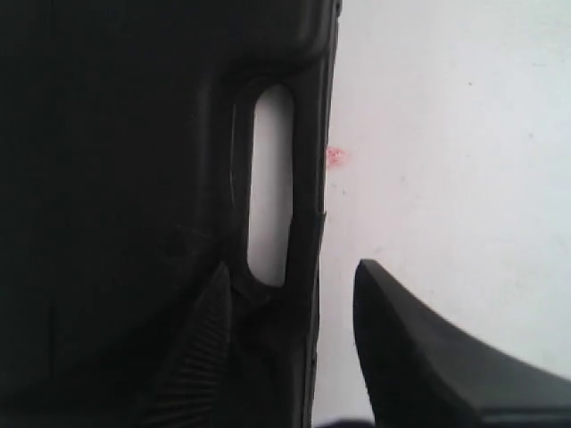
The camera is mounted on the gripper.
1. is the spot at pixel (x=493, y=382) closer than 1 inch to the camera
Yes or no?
No.
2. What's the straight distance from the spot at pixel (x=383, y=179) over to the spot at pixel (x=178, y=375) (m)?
0.16 metres.
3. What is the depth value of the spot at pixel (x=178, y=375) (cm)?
7 centimetres.
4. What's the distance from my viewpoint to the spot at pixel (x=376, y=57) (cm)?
21 centimetres.
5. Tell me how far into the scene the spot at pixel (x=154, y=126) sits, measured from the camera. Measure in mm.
174 millimetres.
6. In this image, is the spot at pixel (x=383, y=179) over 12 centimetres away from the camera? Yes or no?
Yes.
